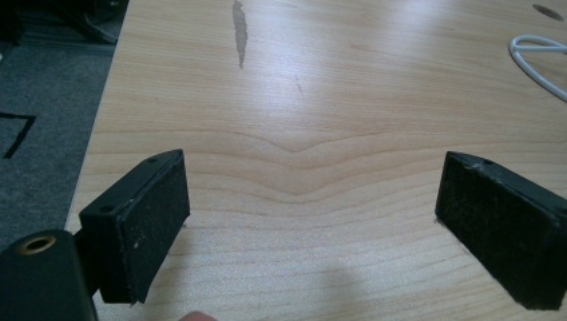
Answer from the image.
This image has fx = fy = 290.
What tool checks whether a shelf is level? A spirit level.
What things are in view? Wooden tabletop, black gripper fingers, white cable, grey carpet.
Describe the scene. Two black gripper fingers are spread open over a light wooden tabletop with visible grain and a few dark marks. A white cable lies at the upper right, and grey carpet shows on the left.
Say the depth of the spot at pixel column 158, row 240. Give it in centimeters. Format: JSON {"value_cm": 8.0}
How much is the distance from the spot at pixel column 301, row 206 to the dark scuff at pixel column 240, row 30, in centimeters? Format: JSON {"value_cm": 14.0}
Compare the spot at pixel column 223, row 106 with the dark scuff at pixel column 240, row 30: which one is closer to the camera? Format: JSON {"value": "spot at pixel column 223, row 106"}
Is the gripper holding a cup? No, it's empty.
